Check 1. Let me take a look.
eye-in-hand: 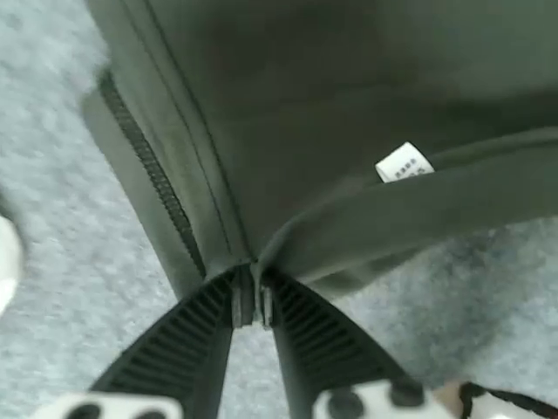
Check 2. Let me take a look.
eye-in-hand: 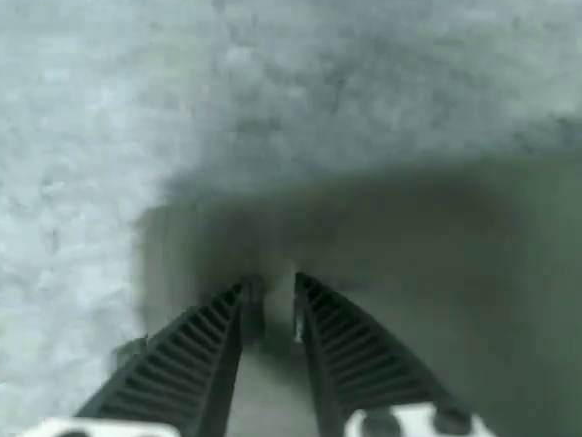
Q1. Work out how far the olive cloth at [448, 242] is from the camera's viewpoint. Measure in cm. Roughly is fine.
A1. 14

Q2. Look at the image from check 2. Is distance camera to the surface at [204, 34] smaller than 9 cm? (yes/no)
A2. no

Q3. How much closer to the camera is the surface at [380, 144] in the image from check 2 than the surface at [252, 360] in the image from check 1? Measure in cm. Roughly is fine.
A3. 8

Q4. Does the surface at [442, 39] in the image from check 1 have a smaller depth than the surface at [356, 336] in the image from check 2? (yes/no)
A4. no

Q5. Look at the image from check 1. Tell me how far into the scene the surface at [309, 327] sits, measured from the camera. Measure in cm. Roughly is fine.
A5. 10

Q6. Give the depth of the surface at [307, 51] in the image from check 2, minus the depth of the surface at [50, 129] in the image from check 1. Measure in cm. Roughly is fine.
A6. -4

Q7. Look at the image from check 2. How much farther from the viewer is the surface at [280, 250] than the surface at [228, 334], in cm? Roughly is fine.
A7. 4

